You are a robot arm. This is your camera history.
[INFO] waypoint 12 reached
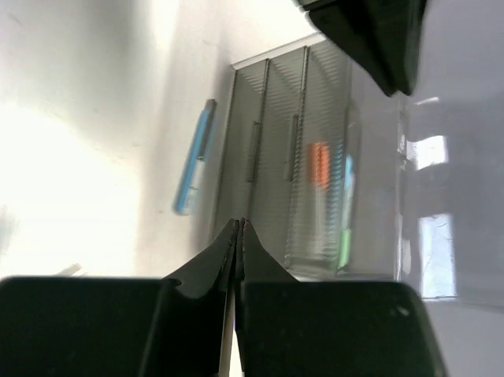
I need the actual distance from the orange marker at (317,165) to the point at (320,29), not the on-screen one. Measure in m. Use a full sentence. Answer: The distance from the orange marker at (317,165) to the point at (320,29) is 0.132 meters.
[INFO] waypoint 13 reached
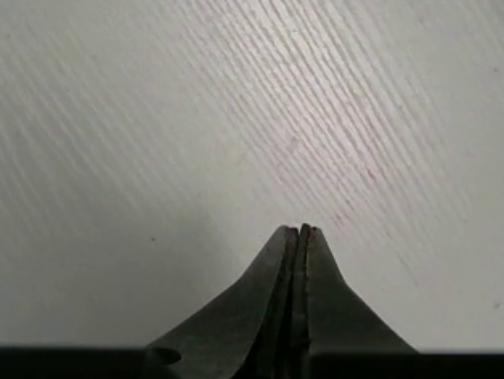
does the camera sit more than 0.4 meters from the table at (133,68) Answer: No.
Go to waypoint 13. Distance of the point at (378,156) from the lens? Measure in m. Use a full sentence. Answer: The picture puts the point at (378,156) at a depth of 0.247 meters.
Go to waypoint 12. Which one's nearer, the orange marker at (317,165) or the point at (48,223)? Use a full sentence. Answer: From the camera's viewpoint, the closer of the orange marker at (317,165) and the point at (48,223) is the point at (48,223).
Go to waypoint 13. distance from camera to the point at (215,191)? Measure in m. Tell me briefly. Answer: The point at (215,191) is at a depth of 0.243 meters.
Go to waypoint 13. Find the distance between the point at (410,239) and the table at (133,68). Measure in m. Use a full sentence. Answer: Between the point at (410,239) and the table at (133,68), the distance is 0.126 meters.
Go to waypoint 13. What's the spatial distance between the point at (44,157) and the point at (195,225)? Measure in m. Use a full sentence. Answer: The distance separating the point at (44,157) and the point at (195,225) is roughly 0.060 meters.
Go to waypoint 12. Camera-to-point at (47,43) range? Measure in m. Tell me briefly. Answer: The depth of the point at (47,43) is 0.235 meters.
